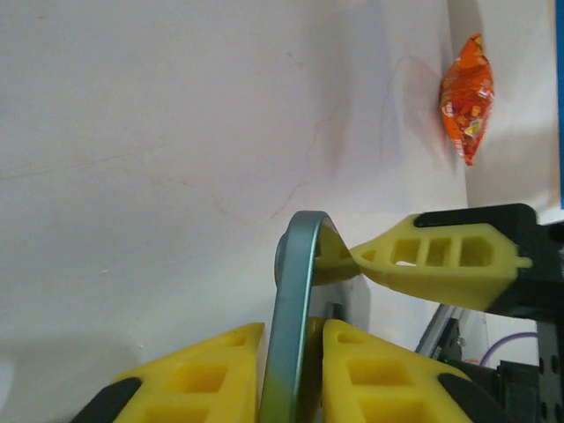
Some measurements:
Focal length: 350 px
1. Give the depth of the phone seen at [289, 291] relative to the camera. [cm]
Somewhere near 7.4 centimeters.
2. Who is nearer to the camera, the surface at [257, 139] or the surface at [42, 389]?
Should be the surface at [42, 389].
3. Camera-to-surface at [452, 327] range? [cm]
48.2 centimeters, roughly.
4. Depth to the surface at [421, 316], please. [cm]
Close to 40.7 centimeters.
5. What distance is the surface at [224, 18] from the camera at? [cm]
About 18.2 centimeters from the camera.
